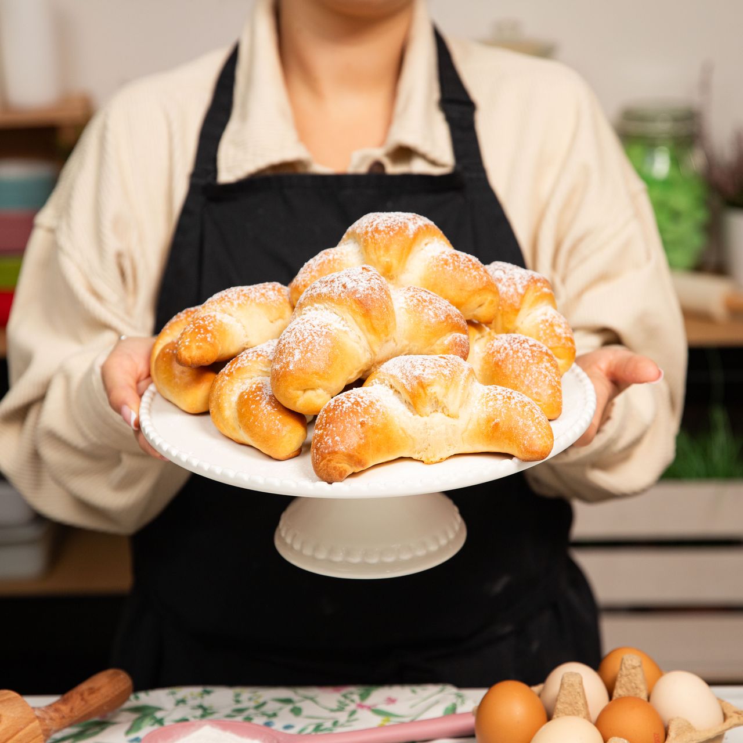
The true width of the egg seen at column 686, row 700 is 0.049 m.
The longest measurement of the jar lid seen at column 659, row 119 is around 0.099 m.
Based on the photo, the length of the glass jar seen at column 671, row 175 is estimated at 0.209 m.
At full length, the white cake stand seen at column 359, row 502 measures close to 0.271 m.
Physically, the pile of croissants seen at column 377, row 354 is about 0.265 m in length.
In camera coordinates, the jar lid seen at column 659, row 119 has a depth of 1.776 m.
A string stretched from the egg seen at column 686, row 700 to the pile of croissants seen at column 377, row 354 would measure 0.297 m.
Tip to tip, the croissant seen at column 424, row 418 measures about 0.135 m.
